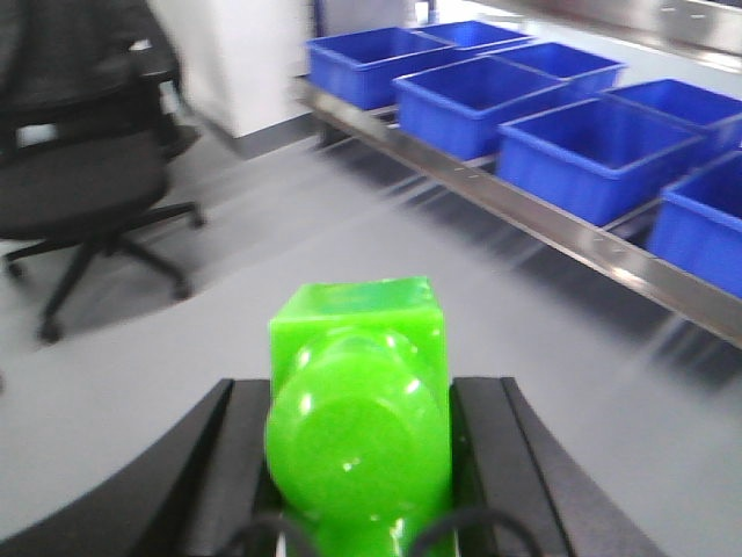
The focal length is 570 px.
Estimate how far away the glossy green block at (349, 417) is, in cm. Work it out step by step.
True span ≈ 3.0 cm
Opposite edges: (267, 417), (450, 417)
Span in pixels = 450 − 267 = 183 px
Depth = focal length × true span / span in pixels = 570 × 3.0 / 183 = 9.3 cm
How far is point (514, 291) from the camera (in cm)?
172.2
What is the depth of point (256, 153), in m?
2.42
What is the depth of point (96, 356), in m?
1.60
